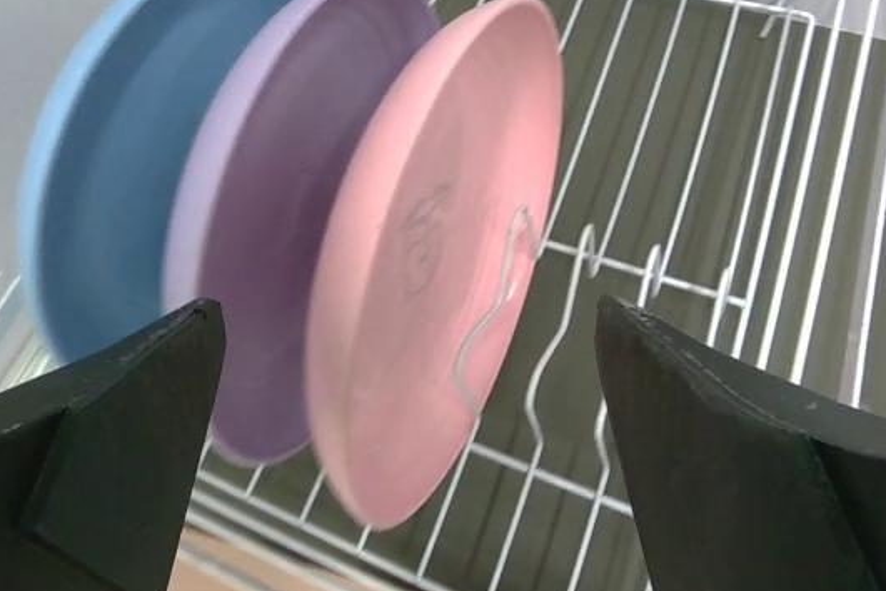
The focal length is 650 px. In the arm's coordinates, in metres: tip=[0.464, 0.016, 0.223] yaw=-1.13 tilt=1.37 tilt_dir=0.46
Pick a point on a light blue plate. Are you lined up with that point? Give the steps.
Light blue plate: at (132, 94)
Where the gripper would land if lowered straight down: (444, 439)
Offset right in the picture: about -0.097 m
Offset up in the picture: about 0.092 m
Picture right, in the arm's axes = (cos(yaw), sin(yaw)) = (cos(-1.13), sin(-1.13)) = (0.427, -0.904)
Picture up, in the arm's axes = (-sin(yaw), cos(yaw)) = (0.904, 0.427)
Move = offset right * picture right + offset up * picture up = -0.097 * (0.427, -0.904) + 0.092 * (0.904, 0.427) = (0.042, 0.127) m
New position = tip + move = (0.464, 0.016) + (0.042, 0.127) = (0.506, 0.143) m
Distance to move = sqrt(0.042^2 + 0.127^2) = 0.134 m
Lined up (within 0.02 m)? 0.134 >= 0.02, so no
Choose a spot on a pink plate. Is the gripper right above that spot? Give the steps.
Pink plate: at (463, 137)
Where the gripper would land if lowered straight down: (444, 439)
Offset right in the picture: about 0.014 m
Offset up in the picture: about 0.094 m
Picture right, in the arm's axes = (cos(yaw), sin(yaw)) = (cos(-1.13), sin(-1.13)) = (0.427, -0.904)
Picture up, in the arm's axes = (-sin(yaw), cos(yaw)) = (0.904, 0.427)
Move = offset right * picture right + offset up * picture up = 0.014 * (0.427, -0.904) + 0.094 * (0.904, 0.427) = (0.091, 0.027) m
New position = tip + move = (0.464, 0.016) + (0.091, 0.027) = (0.555, 0.043) m
Distance to move = sqrt(0.091^2 + 0.027^2) = 0.095 m
Lined up (within 0.02 m)? 0.095 >= 0.02, so no
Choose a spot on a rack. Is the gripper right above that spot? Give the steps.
Rack: at (729, 40)
Where the gripper would land if lowered straight down: (444, 439)
Offset right in the picture: about 0.181 m
Offset up in the picture: about 0.238 m
Picture right, in the arm's axes = (cos(yaw), sin(yaw)) = (cos(-1.13), sin(-1.13)) = (0.427, -0.904)
Picture up, in the arm's axes = (-sin(yaw), cos(yaw)) = (0.904, 0.427)
Move = offset right * picture right + offset up * picture up = 0.181 * (0.427, -0.904) + 0.238 * (0.904, 0.427) = (0.292, -0.062) m
New position = tip + move = (0.464, 0.016) + (0.292, -0.062) = (0.756, -0.046) m
Distance to move = sqrt(0.292^2 + (-0.062)^2) = 0.299 m
Lined up (within 0.02 m)? 0.299 >= 0.02, so no
